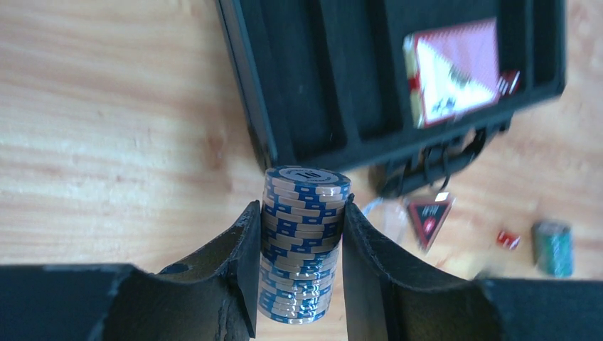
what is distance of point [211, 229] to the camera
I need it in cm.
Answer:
24.2 centimetres.
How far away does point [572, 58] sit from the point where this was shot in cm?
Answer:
40.8 centimetres.
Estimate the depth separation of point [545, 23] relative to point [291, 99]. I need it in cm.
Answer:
8.0 centimetres.
